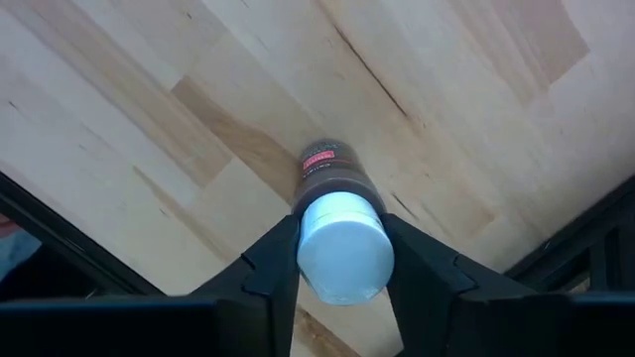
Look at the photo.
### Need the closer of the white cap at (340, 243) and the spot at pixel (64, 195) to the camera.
The white cap at (340, 243) is closer to the camera.

